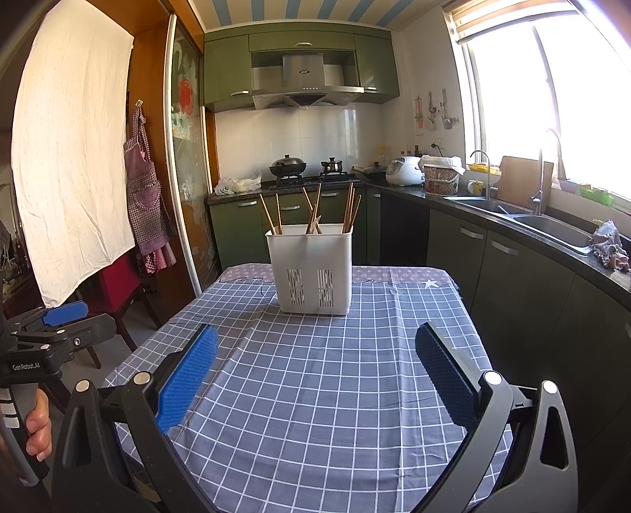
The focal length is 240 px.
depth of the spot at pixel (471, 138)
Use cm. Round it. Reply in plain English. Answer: The camera depth at the spot at pixel (471, 138) is 128cm.
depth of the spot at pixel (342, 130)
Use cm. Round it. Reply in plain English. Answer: The camera depth at the spot at pixel (342, 130) is 218cm.
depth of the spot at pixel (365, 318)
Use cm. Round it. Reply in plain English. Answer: The camera depth at the spot at pixel (365, 318) is 42cm.
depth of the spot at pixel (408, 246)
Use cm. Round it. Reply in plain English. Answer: The camera depth at the spot at pixel (408, 246) is 139cm.
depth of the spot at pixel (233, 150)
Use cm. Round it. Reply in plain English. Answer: The camera depth at the spot at pixel (233, 150) is 209cm.
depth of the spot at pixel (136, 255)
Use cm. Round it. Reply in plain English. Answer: The camera depth at the spot at pixel (136, 255) is 124cm.
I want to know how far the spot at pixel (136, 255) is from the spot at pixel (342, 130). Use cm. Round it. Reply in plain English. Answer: The spot at pixel (342, 130) lies at a distance from the spot at pixel (136, 255) of about 211cm.
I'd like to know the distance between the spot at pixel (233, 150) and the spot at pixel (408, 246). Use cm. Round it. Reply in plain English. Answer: A string stretched from the spot at pixel (233, 150) to the spot at pixel (408, 246) would measure 181cm.
